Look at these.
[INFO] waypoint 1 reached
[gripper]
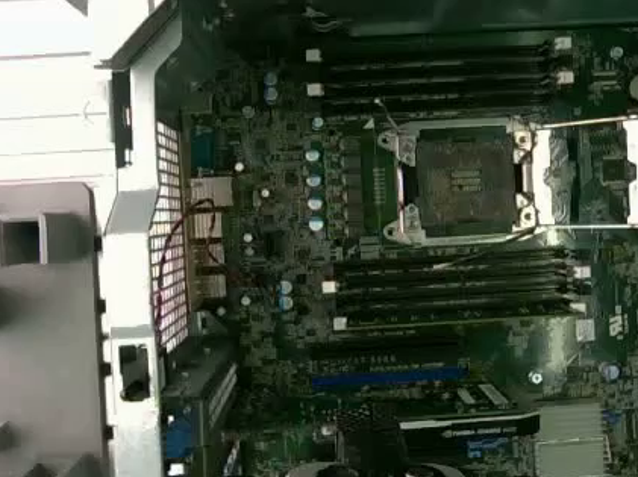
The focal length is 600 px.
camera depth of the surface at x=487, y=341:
37 cm
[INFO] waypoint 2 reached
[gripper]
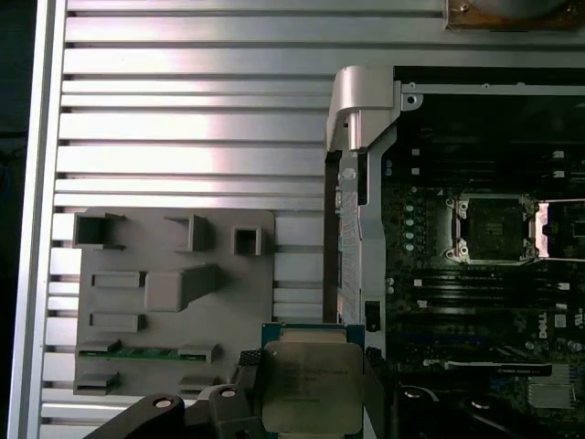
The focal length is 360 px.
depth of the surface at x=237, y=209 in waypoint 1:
36 cm
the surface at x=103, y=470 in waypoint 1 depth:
39 cm
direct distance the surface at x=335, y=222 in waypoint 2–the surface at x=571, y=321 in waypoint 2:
27 cm
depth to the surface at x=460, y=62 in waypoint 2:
42 cm
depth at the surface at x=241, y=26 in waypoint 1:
32 cm
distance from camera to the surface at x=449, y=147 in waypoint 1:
36 cm
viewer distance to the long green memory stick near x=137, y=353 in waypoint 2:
38 cm
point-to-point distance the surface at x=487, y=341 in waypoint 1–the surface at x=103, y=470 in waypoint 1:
25 cm
